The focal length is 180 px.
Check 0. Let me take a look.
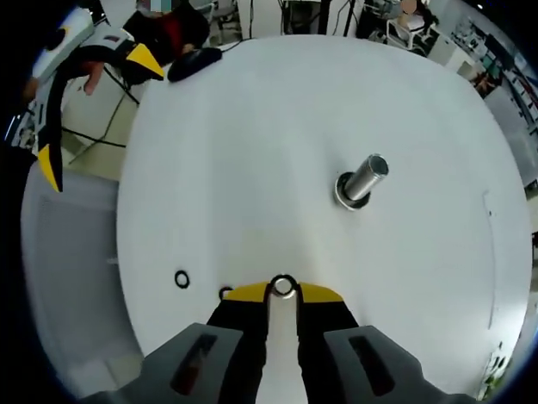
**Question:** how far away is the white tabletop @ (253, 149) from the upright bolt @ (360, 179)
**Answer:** They're about 11.5 cm apart.

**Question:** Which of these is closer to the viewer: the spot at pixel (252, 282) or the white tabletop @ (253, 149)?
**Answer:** The spot at pixel (252, 282) is the nearer one.

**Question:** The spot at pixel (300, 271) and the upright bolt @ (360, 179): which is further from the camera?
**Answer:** Farther: the spot at pixel (300, 271)

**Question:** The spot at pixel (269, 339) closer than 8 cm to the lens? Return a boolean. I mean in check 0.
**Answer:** False

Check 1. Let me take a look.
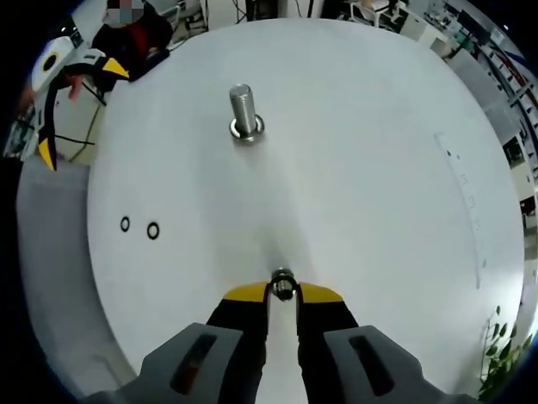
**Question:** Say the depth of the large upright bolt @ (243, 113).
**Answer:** 14.5 cm or so.

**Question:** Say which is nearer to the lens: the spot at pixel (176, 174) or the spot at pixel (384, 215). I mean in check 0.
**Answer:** The spot at pixel (384, 215) is nearer the lens.

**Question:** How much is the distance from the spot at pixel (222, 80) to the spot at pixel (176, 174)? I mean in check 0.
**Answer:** I'd say 16.6 cm.

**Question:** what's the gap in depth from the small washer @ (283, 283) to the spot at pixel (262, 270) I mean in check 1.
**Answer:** 3.5 cm more distance.

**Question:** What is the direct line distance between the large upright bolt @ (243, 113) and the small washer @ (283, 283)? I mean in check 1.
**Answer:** They're about 14.1 cm apart.

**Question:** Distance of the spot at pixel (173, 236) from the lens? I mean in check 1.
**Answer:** That's 16.6 cm.

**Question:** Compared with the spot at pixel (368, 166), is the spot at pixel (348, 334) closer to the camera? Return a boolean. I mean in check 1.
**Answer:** True

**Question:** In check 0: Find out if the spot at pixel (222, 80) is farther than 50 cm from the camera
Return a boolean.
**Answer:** False

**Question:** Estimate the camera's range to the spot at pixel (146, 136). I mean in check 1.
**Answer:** The camera is 20.0 cm from the spot at pixel (146, 136).

